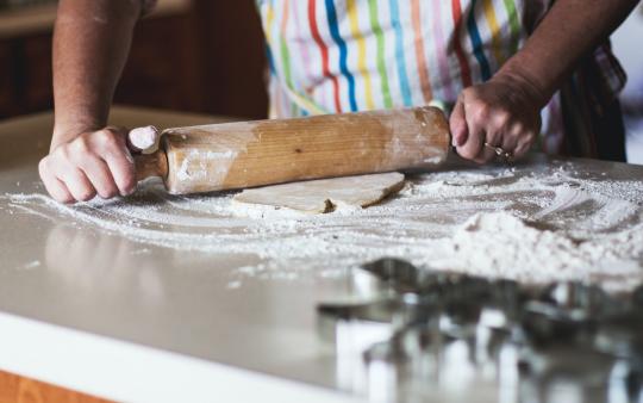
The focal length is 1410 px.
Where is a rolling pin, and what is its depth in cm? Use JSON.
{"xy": [297, 149], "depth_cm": 132.7}
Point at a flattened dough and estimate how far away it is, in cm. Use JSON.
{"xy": [325, 193], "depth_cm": 129.7}
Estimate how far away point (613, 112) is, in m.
1.730
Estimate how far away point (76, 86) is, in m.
1.413
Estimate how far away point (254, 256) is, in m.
1.144
